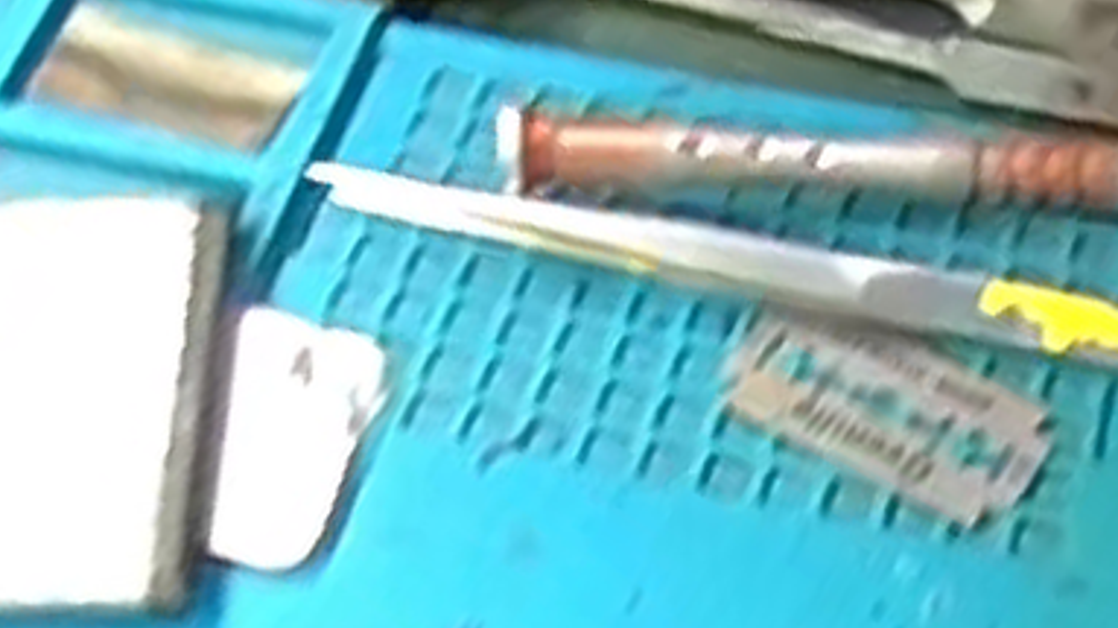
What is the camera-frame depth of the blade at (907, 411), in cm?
27.2
